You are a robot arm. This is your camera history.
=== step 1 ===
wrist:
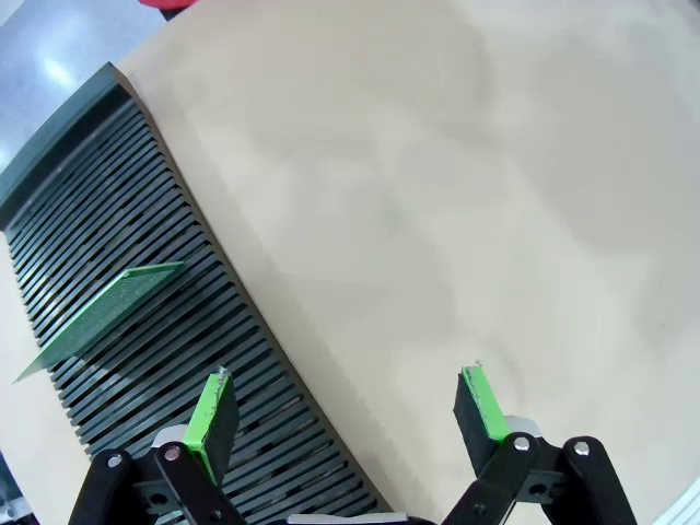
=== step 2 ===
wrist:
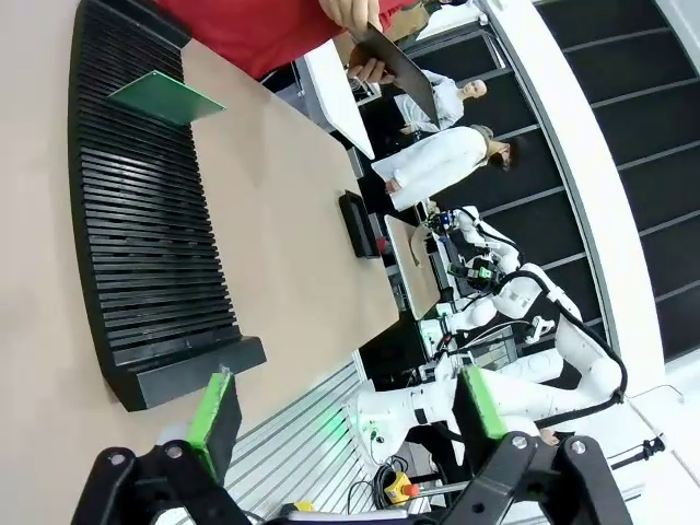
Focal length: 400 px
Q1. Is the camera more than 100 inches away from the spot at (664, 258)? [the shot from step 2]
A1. yep

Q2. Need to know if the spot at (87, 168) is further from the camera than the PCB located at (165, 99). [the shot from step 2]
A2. nope

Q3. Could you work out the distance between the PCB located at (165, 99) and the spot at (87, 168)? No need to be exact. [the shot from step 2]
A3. The straight-line distance between the PCB located at (165, 99) and the spot at (87, 168) is 5 inches.

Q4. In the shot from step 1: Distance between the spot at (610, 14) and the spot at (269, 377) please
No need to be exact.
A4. Measured in 3D, the distance from the spot at (610, 14) to the spot at (269, 377) is 17 inches.

